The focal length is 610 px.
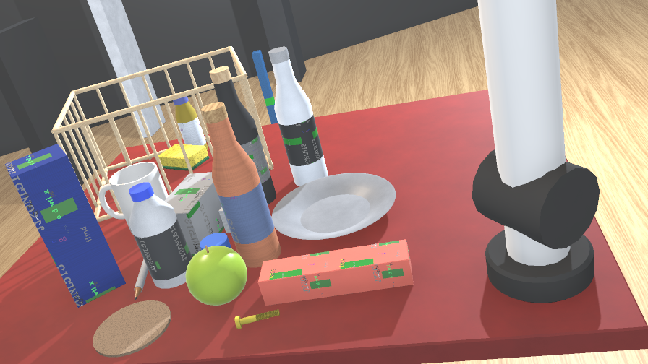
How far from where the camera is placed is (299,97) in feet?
3.177

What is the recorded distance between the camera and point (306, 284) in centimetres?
74.4

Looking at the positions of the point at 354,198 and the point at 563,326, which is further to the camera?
the point at 354,198

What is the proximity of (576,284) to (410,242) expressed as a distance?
23.0 cm

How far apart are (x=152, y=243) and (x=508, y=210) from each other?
0.462 metres

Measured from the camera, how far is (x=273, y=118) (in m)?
2.838

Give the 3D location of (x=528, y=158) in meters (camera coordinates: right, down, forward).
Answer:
(0.202, -0.023, 0.602)

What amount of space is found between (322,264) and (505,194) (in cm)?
24.0

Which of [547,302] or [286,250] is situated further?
[286,250]

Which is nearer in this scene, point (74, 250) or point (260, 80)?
point (74, 250)

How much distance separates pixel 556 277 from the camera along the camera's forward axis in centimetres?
64.0

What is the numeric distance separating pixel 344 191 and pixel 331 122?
32.4cm

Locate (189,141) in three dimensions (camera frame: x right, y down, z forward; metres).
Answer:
(-0.279, -0.084, 1.255)

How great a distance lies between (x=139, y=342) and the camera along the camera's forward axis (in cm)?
74.8

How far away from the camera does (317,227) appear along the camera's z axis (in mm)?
895

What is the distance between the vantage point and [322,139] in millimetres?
1193

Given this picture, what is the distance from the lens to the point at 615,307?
630 mm
